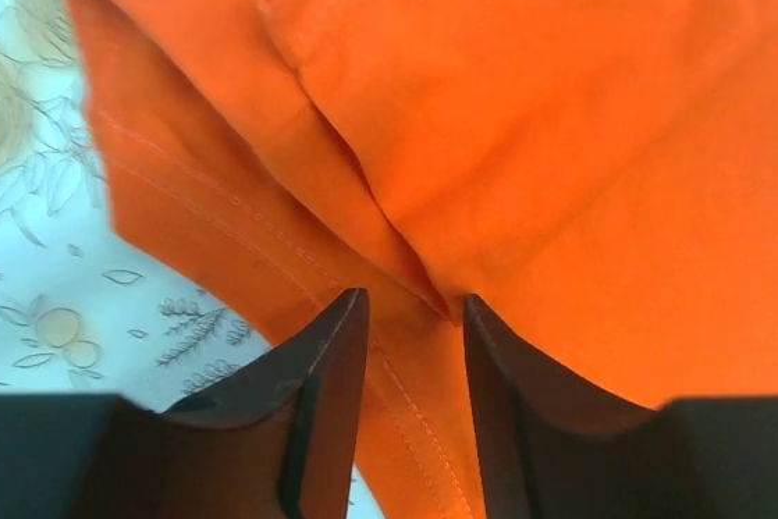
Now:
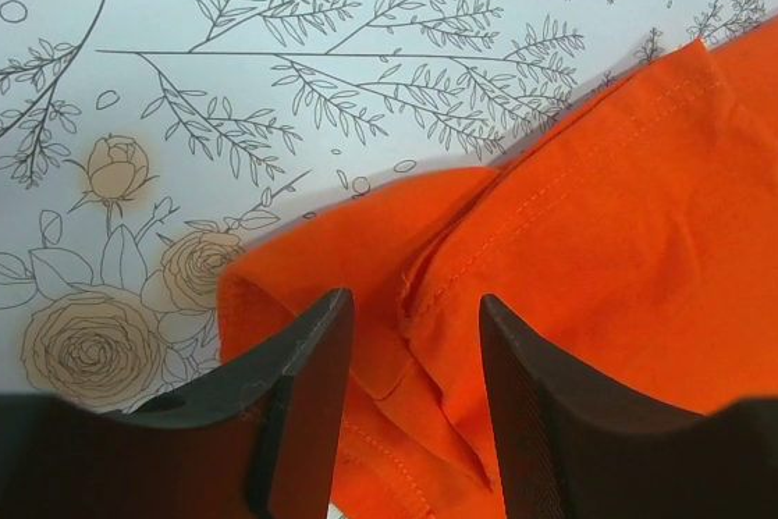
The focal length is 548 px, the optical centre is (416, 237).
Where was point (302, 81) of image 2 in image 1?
out of view
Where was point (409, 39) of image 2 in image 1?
out of view
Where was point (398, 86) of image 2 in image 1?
out of view
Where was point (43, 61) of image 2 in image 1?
out of view
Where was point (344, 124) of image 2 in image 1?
out of view
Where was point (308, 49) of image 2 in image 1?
out of view
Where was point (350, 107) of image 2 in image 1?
out of view
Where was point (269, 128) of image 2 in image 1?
out of view
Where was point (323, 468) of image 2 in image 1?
on the gripper
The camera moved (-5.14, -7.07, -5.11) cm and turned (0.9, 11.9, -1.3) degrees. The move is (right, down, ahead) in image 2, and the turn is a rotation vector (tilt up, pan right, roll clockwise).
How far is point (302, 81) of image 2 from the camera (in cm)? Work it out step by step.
Same point in image 1: out of view, so can't triangulate
Estimated depth ≈ 17.1 cm
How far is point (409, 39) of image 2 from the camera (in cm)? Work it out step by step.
Same point in image 1: out of view, so can't triangulate
Estimated depth ≈ 17.9 cm
